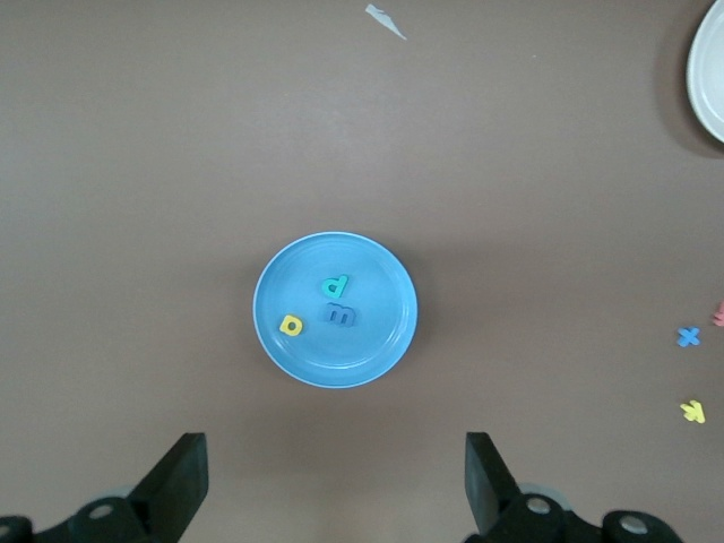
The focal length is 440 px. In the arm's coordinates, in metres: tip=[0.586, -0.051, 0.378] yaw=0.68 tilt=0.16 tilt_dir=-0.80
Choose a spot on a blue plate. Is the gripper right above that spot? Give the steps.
Blue plate: pixel (386, 273)
Where the gripper would land: (352, 251)
Gap right in the picture ≈ 0.041 m
Gap up in the picture ≈ -0.028 m
Picture right, in the arm's axes = (cos(yaw), sin(yaw)) = (cos(0.68), sin(0.68)) = (0.778, 0.629)
Picture up, in the arm's axes = (-sin(yaw), cos(yaw)) = (-0.629, 0.778)
Move = gap right × picture right + gap up × picture up = 0.041 × (0.778, 0.629) + (-0.028) × (-0.629, 0.778) = (0.050, 0.004) m
New position = tip + move = (0.586, -0.051) + (0.050, 0.004) = (0.636, -0.047) m
Distance to move = √(0.050² + 0.004²) = 0.050 m
Lined up (within 0.02 m)? 0.050 ≥ 0.02, so no
